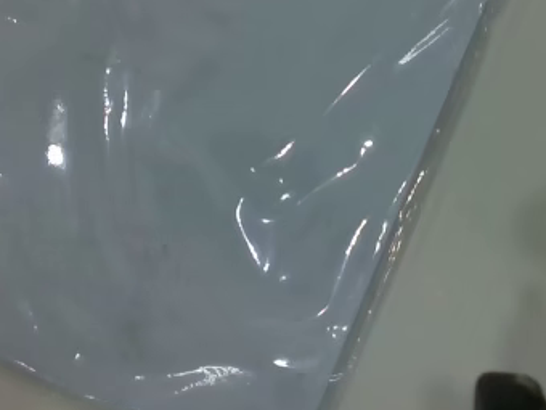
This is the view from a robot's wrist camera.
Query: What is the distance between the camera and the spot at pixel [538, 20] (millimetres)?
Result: About 328 millimetres.
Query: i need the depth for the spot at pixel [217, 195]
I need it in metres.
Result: Around 0.345 metres.
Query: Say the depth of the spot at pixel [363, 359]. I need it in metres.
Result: Estimated at 0.334 metres.
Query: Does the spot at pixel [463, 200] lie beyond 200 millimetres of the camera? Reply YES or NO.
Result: YES
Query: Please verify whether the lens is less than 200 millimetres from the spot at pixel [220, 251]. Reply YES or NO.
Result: NO
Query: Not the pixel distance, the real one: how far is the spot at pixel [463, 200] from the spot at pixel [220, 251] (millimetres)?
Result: The distance is about 86 millimetres.
